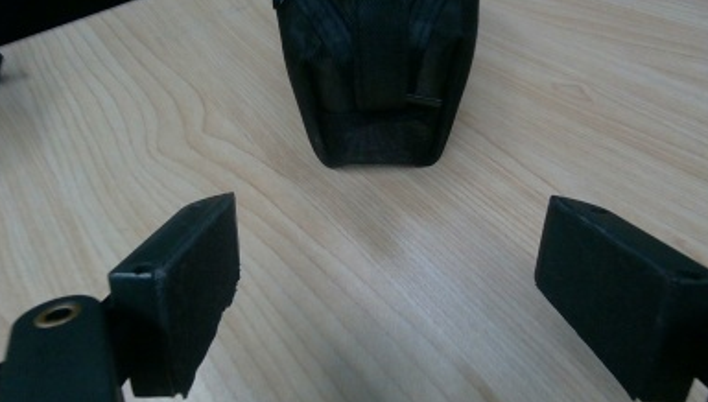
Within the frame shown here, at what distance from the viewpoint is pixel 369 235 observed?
0.163m

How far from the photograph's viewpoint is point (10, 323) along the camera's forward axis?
0.147 m

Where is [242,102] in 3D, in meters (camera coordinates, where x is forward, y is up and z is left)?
(0.228, 0.056, 0.064)

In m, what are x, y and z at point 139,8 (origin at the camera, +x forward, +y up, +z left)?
(0.320, 0.157, 0.175)

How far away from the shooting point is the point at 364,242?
0.161 meters

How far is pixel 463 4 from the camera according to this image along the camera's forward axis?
0.142m

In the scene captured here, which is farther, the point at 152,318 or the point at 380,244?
the point at 380,244

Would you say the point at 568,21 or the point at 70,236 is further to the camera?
the point at 568,21

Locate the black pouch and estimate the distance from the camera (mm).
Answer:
[373, 74], 143 mm

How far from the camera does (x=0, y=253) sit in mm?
169

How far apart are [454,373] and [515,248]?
2.17 inches

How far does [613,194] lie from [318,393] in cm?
14.2

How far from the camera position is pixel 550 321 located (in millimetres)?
136

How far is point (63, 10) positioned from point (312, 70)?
32.6 cm

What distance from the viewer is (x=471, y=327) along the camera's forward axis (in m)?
0.137

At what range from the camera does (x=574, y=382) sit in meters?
0.124

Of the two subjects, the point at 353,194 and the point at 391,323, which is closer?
the point at 391,323

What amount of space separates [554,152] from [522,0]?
156 mm
